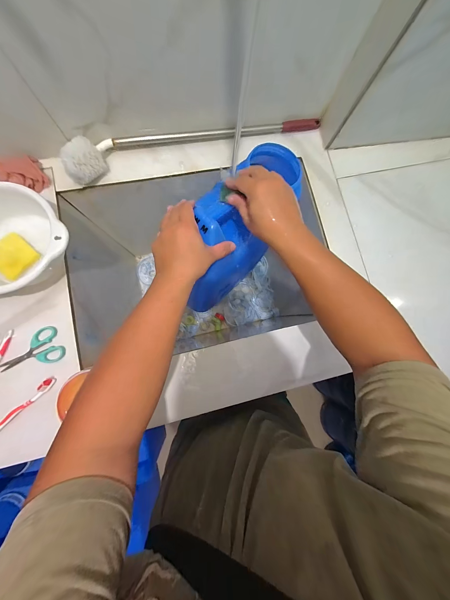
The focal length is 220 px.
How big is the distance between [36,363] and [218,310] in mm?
566

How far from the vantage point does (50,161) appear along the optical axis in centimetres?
48.9

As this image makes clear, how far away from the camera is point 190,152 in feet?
1.72

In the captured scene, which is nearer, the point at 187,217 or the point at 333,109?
the point at 187,217

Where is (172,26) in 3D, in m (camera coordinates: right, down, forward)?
(-0.083, -0.436, 0.348)

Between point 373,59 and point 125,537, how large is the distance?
2.483 ft

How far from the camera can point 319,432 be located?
117.9 cm

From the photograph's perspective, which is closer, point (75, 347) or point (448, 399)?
point (448, 399)

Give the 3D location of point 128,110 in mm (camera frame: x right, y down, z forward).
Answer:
(-187, -370, 426)

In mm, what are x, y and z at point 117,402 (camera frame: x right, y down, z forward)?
(-117, 111, 237)

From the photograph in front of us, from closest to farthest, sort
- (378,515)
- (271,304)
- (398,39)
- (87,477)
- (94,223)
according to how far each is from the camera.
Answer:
(378,515) → (87,477) → (398,39) → (94,223) → (271,304)

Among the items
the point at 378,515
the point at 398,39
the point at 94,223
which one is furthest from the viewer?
the point at 94,223

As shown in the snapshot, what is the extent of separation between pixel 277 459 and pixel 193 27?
67.4 centimetres

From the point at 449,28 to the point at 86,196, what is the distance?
0.75 metres

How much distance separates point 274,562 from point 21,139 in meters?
0.76

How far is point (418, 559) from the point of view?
0.466ft

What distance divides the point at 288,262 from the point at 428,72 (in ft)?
1.56

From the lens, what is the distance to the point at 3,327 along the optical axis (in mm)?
440

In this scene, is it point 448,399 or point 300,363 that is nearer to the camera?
point 448,399

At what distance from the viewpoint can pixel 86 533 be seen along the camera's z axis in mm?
176

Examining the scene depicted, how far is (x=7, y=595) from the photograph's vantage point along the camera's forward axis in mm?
148

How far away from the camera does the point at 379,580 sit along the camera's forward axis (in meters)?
0.15

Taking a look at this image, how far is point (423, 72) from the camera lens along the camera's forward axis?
0.41 metres
